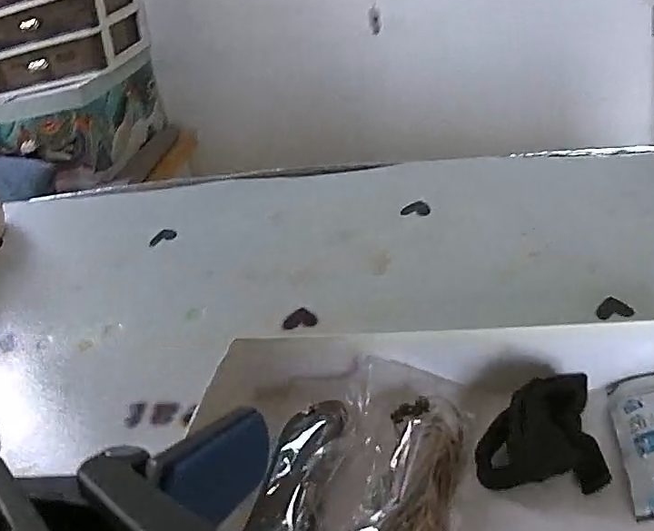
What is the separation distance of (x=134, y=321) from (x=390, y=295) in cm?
22.0

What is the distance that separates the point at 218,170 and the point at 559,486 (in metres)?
1.429

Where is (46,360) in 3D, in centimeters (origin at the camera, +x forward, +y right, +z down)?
(54.0, -24.3, 8.0)

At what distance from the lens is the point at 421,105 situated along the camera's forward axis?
4.791 ft

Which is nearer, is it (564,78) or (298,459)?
(298,459)

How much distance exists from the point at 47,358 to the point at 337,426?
11.41 inches

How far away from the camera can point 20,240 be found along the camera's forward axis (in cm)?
74.3

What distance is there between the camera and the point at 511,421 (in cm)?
35.3

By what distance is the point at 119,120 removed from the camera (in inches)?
54.94

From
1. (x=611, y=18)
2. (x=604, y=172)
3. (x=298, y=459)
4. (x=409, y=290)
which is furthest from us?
(x=611, y=18)

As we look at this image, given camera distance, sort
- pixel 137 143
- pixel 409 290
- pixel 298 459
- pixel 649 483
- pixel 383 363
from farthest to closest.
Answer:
1. pixel 137 143
2. pixel 409 290
3. pixel 383 363
4. pixel 298 459
5. pixel 649 483

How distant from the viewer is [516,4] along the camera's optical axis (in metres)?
1.285

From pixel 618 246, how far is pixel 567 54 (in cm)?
96.2

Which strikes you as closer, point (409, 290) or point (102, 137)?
point (409, 290)

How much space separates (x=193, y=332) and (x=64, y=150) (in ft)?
3.133

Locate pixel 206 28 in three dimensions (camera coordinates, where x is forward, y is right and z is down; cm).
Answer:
(146.7, -29.3, -52.9)

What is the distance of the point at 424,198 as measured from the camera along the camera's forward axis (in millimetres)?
630

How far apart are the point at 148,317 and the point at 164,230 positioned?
0.147 m

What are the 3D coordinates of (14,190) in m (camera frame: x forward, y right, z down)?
(1.181, -0.600, -0.133)

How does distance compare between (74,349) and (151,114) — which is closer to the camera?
(74,349)

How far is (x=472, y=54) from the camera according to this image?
4.493 feet

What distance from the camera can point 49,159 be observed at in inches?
52.47

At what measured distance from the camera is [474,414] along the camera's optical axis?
39.5 centimetres
